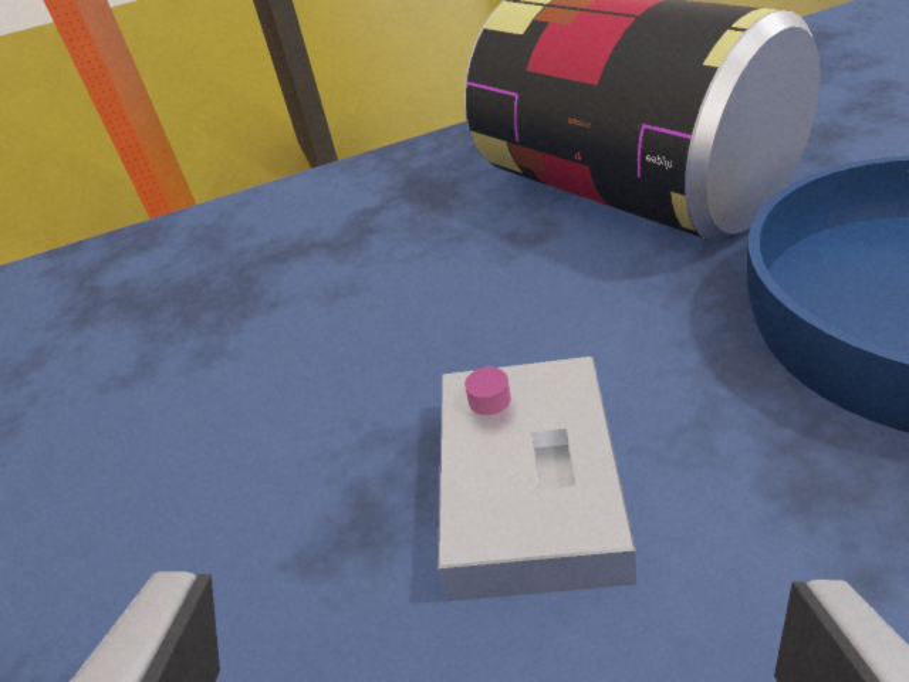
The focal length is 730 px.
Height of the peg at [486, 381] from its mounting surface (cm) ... 0.7 cm
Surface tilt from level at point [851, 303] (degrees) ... 0°
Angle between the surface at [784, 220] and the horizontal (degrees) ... 85°
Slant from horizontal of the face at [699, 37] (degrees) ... 22°
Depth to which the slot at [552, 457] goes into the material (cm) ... 0.6 cm
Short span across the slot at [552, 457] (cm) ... 0.9 cm
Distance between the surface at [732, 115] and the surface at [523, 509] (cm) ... 13.5 cm
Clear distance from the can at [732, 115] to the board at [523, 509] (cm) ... 6.4 cm
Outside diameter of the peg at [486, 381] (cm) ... 1.2 cm
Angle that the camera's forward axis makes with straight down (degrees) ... 51°
